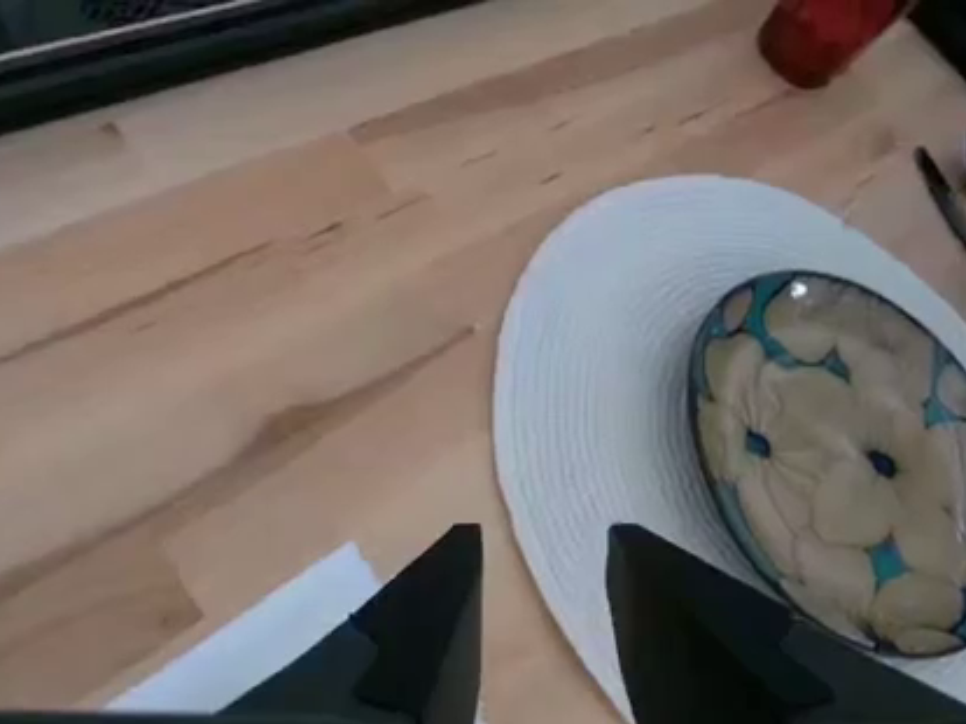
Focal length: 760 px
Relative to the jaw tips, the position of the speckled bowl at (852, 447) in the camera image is higher.
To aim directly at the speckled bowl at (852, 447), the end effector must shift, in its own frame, down.
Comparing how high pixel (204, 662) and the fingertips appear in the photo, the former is lower.
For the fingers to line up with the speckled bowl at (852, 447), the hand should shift 19.8 centimetres to the right.
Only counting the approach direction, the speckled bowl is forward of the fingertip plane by 29.4 centimetres.
